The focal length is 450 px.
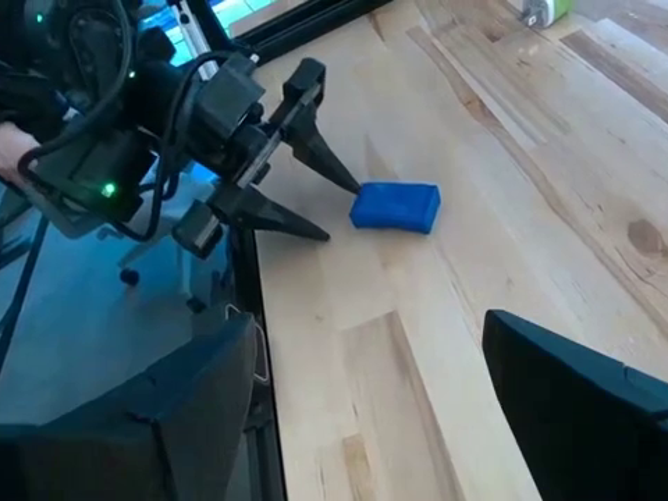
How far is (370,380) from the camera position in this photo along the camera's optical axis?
0.28 metres

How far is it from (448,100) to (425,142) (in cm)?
5.4

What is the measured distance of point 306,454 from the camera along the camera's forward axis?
264 millimetres

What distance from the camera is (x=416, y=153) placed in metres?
0.38

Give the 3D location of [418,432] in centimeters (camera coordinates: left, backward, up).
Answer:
(-4.7, -24.8, -10.0)

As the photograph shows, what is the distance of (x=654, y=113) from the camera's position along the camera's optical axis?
0.32 metres

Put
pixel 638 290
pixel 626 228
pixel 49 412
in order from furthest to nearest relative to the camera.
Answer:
pixel 49 412, pixel 626 228, pixel 638 290

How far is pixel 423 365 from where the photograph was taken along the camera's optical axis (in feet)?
0.89

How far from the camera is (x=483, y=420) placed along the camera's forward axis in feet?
0.78

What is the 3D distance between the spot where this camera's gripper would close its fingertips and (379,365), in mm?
180

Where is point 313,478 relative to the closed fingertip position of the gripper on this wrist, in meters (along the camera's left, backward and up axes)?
(0.022, -0.145, -0.110)

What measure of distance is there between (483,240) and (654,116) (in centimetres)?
15.3

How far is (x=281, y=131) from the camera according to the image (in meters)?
0.36

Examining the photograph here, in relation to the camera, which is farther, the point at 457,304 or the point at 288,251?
the point at 288,251

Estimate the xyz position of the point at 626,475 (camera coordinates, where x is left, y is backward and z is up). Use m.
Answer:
(-0.041, -0.062, -0.031)

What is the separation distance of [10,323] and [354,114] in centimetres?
204.6

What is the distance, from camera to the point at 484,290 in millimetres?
285

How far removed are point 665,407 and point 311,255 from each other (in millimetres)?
303

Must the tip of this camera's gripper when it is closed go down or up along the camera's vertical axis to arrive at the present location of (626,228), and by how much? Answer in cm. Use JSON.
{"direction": "up", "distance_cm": 3.2}

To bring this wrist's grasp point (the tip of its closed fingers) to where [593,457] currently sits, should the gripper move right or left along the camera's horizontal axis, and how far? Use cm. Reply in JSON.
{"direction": "right", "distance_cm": 2.9}

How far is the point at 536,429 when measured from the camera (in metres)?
0.08

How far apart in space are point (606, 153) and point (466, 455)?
226 millimetres

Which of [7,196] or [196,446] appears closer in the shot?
[196,446]

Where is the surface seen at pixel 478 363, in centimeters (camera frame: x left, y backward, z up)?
(-8.3, -25.8, -6.5)

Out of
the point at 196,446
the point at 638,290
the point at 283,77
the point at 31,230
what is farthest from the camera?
the point at 31,230
